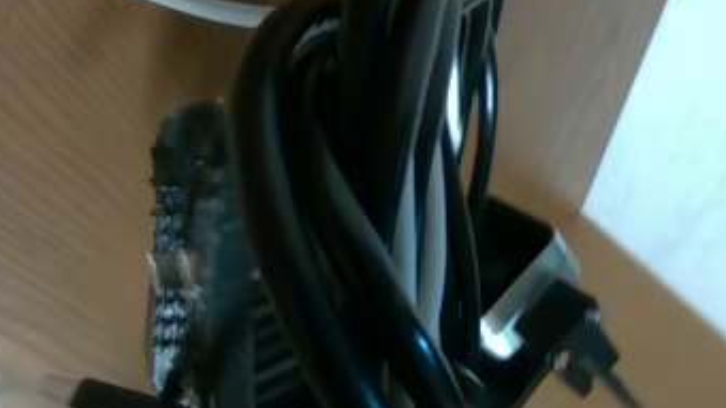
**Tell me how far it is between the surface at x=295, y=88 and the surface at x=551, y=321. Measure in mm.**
approx. 140 mm

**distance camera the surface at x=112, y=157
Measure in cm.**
approx. 27.2 cm

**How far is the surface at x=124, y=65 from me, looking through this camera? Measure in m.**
approx. 0.246 m

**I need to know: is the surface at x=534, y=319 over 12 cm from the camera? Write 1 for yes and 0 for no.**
1

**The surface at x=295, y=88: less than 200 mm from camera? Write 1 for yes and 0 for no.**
1

